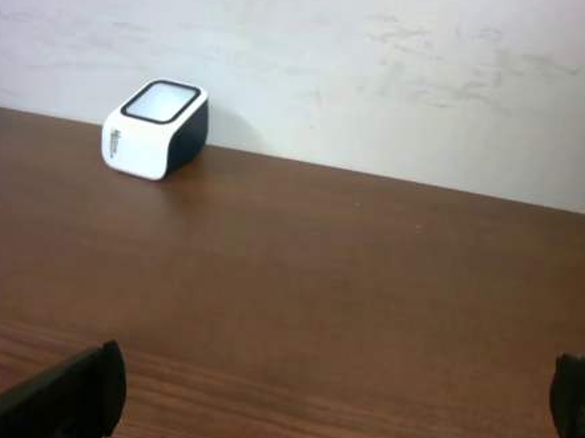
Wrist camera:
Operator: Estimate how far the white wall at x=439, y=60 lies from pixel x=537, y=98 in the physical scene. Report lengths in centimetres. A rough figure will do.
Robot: 14
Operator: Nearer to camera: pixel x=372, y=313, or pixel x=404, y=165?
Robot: pixel x=372, y=313
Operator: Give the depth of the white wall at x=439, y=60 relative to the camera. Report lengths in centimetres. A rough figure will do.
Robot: 53
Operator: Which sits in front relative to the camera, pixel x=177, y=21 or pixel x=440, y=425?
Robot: pixel x=440, y=425
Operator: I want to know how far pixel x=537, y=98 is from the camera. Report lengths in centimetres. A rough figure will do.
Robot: 53
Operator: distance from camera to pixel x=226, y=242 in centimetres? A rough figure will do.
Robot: 44
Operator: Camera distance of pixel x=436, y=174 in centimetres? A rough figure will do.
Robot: 61
